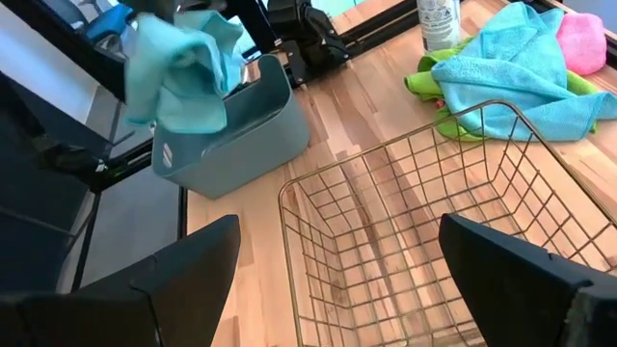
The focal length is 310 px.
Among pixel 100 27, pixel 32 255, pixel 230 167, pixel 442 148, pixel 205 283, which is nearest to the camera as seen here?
pixel 205 283

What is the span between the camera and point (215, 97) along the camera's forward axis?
439 mm

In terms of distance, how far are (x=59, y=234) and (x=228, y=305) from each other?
2257 mm

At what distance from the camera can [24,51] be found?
2.477 meters

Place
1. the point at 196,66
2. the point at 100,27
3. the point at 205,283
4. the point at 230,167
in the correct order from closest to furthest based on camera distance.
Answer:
1. the point at 205,283
2. the point at 196,66
3. the point at 230,167
4. the point at 100,27

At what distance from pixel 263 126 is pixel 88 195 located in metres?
2.496

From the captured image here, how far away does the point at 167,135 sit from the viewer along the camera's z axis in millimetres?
611

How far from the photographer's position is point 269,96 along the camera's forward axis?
62.5 cm

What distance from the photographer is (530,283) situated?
0.221 ft

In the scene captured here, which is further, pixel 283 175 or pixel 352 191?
pixel 283 175

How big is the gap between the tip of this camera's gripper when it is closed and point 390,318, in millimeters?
323

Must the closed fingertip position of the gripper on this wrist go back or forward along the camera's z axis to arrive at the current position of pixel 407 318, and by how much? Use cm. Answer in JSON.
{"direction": "forward", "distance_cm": 26.3}

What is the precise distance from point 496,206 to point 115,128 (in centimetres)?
321.5

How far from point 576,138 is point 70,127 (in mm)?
3001

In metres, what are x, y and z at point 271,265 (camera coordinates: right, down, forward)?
(-0.066, 0.142, 0.481)

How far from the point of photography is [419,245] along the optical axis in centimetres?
41.2

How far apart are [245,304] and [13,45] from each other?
319.7 cm

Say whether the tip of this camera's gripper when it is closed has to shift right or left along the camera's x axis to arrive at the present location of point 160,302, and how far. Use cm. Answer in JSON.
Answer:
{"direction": "left", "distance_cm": 4.1}

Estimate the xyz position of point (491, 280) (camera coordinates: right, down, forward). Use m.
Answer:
(0.045, 0.027, 0.080)

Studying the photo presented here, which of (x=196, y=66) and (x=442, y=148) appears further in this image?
(x=442, y=148)

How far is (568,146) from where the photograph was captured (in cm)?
40.4

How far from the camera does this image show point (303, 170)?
55.8cm

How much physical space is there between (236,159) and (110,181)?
46.0 cm

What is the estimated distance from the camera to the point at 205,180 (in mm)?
547

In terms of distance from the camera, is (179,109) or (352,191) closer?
(179,109)

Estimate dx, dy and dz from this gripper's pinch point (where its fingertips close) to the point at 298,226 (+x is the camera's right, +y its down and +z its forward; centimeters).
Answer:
(-3.6, 6.5, 39.0)

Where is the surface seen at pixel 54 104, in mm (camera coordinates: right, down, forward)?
(-2159, -571, 2563)
